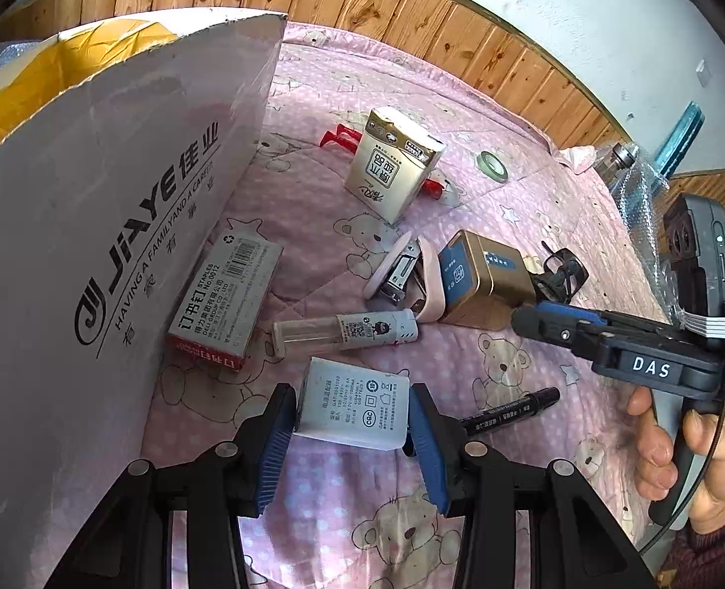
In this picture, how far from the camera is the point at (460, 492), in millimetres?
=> 62 mm
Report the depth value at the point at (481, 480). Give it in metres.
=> 0.062 m
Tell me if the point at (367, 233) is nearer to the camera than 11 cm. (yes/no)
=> No
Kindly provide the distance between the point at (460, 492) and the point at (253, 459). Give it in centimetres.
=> 5.5 cm
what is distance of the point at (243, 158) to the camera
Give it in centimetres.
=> 18.4 cm
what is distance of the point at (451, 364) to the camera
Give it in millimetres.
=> 180 mm
